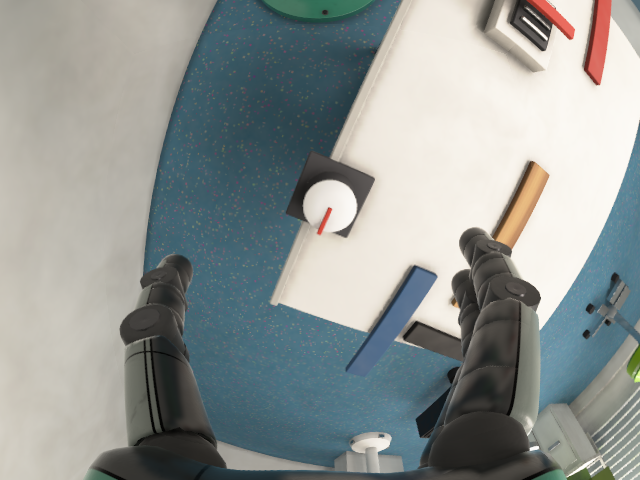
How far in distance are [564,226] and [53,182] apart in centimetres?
109.8

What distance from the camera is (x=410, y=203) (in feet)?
0.924

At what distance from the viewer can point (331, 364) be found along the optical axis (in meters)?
1.465

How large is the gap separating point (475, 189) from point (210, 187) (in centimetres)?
105.9

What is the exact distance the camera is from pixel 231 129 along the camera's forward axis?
1.005 metres

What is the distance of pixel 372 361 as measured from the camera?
0.357 m

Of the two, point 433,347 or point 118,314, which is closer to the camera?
point 433,347

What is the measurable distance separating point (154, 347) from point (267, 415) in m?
2.102

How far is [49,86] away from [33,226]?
0.364 m

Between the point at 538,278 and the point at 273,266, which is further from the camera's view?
the point at 273,266

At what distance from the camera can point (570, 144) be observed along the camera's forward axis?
24.0cm

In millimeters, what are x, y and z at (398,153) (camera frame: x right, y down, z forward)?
(80, -88, 262)

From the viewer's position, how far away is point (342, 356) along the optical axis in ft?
4.715

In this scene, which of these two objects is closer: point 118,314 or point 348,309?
point 348,309

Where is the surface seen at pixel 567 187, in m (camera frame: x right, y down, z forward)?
(0.336, -0.071, 0.262)

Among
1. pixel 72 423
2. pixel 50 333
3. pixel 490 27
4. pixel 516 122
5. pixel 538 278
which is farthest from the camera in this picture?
pixel 72 423

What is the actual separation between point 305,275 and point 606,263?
223.4 cm

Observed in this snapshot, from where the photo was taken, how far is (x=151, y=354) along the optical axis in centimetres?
6.1

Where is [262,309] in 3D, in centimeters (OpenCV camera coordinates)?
(-28.7, 34.7, 132.5)

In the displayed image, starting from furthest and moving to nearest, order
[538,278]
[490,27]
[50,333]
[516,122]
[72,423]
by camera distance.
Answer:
1. [72,423]
2. [50,333]
3. [538,278]
4. [516,122]
5. [490,27]

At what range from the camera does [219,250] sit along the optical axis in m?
1.208

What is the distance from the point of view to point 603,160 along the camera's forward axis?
9.45 inches

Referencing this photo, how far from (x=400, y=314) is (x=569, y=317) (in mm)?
2047
